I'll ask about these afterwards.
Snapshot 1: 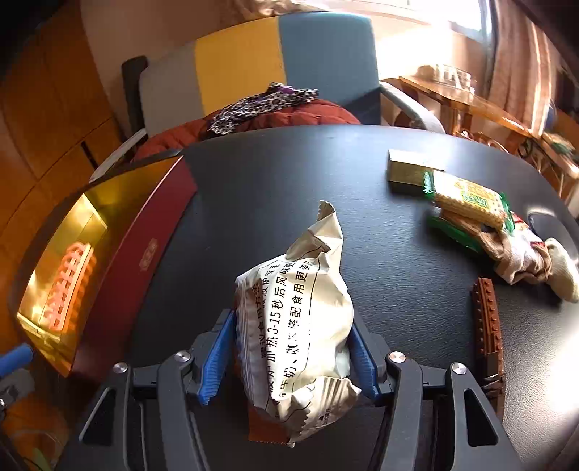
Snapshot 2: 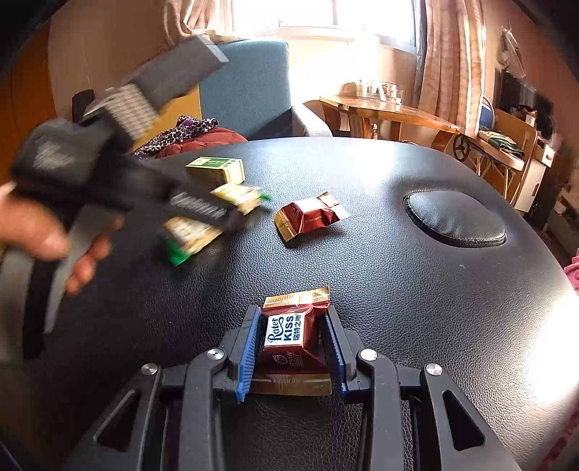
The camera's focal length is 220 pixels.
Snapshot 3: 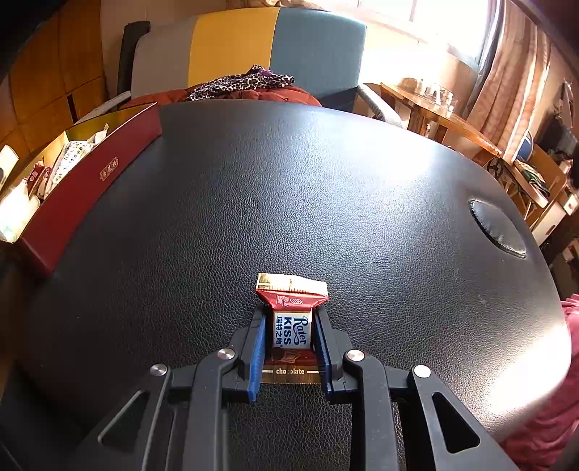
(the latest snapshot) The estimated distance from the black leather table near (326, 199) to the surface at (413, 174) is 16.7 cm.
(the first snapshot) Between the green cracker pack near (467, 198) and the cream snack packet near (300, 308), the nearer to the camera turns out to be the cream snack packet.
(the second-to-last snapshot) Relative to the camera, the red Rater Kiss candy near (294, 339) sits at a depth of 9.6 cm.
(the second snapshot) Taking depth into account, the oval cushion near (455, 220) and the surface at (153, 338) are 30.3 cm apart.
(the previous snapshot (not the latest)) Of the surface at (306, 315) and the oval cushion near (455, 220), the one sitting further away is the oval cushion near (455, 220).
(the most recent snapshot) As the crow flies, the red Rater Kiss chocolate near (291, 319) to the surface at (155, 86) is 122.9 cm.
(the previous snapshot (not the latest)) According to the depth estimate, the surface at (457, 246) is 17.3 cm from the camera.
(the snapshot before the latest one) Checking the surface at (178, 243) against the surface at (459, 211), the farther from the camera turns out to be the surface at (459, 211).
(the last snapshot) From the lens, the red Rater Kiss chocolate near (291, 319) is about 10.2 cm away.
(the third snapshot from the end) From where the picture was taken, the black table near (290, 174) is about 26.9 cm away.
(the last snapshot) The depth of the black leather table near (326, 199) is 20.0 cm.
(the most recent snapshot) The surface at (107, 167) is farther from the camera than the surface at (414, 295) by 2.4 cm.
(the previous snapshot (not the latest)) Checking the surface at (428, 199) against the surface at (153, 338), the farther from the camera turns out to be the surface at (428, 199).
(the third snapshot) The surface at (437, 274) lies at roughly 16.3 cm from the camera.
